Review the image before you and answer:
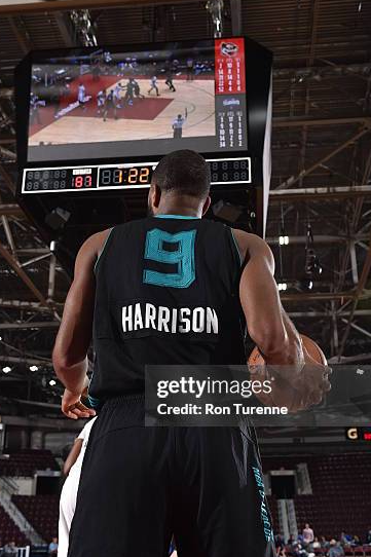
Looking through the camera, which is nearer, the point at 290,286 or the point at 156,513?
the point at 156,513

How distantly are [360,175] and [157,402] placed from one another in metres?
8.56

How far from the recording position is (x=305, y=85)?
299 inches

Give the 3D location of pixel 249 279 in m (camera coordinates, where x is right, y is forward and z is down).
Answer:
(0.15, 1.54, 0.00)

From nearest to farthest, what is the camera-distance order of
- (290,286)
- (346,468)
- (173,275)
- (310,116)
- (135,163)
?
(173,275)
(135,163)
(310,116)
(290,286)
(346,468)

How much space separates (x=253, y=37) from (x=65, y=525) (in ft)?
17.2

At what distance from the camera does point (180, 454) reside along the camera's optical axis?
1.36 metres

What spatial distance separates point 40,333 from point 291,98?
11.7 meters

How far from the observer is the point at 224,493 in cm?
133

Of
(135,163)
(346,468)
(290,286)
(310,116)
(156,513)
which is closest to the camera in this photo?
(156,513)

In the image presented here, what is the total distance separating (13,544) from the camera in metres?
18.4

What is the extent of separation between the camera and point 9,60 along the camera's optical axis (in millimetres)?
7131

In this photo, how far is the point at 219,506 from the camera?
1.32m

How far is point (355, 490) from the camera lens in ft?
75.4

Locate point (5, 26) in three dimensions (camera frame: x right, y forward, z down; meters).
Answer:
(-1.83, 6.64, -2.57)

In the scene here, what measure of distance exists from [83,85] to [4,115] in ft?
13.7

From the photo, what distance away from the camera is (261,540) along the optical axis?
132 cm

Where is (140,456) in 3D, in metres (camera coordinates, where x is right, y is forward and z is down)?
(-0.10, 1.35, 0.38)

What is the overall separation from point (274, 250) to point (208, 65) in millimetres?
7501

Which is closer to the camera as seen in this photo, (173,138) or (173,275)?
(173,275)

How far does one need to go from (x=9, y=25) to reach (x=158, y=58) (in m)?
3.01

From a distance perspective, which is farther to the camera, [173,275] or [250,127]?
[250,127]

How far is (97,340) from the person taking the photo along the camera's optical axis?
5.06 feet
